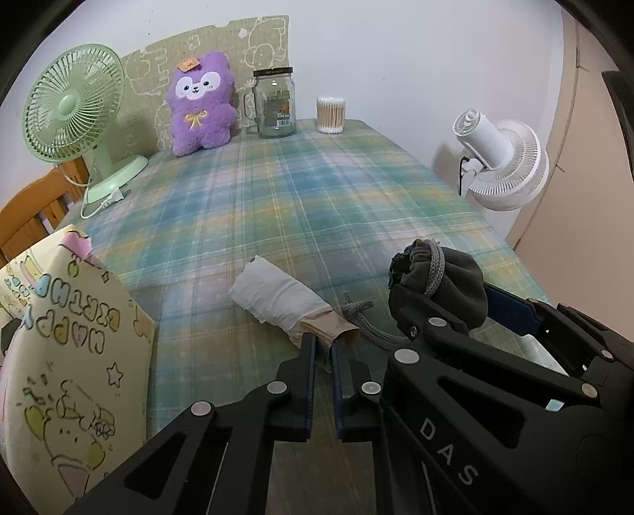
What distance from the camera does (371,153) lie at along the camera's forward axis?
33.9 cm

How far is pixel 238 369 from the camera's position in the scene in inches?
5.18

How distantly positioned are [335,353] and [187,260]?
15.9cm

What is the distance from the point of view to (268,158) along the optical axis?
12.82 inches

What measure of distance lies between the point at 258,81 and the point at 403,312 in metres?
0.445

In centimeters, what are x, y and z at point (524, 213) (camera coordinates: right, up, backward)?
(95.6, 29.9, -80.7)

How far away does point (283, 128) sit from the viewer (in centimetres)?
38.6

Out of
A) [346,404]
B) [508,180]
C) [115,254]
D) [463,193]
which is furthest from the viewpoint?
[463,193]

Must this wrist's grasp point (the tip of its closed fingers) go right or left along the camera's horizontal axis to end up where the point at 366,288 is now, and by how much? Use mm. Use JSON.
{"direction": "right", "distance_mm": 33}

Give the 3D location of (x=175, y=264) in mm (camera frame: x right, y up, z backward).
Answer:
(-127, 11, -187)

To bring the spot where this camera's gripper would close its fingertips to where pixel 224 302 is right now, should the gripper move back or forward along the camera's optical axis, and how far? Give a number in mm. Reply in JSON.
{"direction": "forward", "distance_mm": 32}

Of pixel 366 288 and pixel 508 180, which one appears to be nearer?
pixel 366 288

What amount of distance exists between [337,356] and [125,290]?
0.126 metres

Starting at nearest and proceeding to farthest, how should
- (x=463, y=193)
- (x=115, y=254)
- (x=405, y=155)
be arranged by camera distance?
1. (x=115, y=254)
2. (x=405, y=155)
3. (x=463, y=193)

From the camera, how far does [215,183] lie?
281 mm

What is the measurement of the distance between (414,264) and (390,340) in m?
0.052

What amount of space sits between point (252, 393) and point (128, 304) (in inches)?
4.07

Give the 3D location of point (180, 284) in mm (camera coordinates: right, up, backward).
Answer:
(-111, -6, -173)

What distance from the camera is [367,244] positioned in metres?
0.200

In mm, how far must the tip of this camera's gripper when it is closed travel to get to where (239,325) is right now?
56

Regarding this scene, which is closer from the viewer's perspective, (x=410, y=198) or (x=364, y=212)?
(x=364, y=212)

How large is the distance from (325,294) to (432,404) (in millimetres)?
124

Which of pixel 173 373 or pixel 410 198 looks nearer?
pixel 173 373

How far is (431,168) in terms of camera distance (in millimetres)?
657

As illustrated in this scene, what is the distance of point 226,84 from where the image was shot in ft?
1.083

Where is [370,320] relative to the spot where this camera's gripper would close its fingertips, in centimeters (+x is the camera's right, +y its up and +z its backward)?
(3.3, 0.7, -2.2)

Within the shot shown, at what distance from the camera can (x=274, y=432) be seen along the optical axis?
2.45 inches
